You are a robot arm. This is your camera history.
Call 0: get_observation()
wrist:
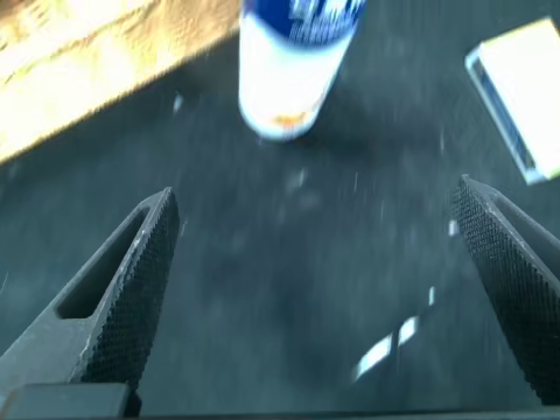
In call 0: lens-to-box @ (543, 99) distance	24.8 cm
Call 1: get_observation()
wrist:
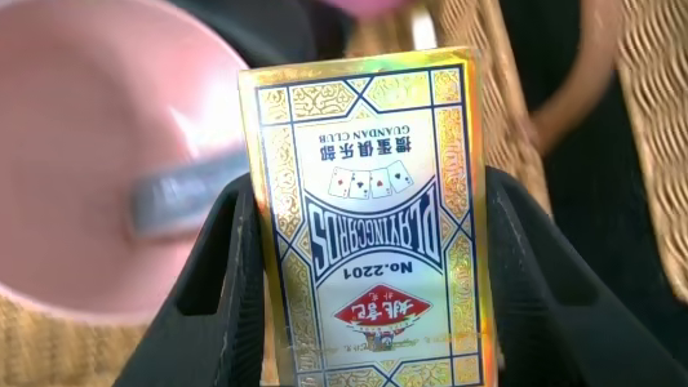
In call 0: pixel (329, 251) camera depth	23.2 cm
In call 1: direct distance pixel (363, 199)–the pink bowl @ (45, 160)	18.3 cm
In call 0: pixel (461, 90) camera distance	26.3 cm
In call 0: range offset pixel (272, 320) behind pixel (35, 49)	5.3 cm
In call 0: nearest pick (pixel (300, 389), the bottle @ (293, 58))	The bottle @ (293, 58)
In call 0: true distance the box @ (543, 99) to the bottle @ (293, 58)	19.8 cm
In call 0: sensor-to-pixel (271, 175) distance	23.7 cm
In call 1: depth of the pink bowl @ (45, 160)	20.2 cm
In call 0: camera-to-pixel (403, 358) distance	22.5 cm
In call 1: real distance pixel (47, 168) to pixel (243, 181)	15.2 cm
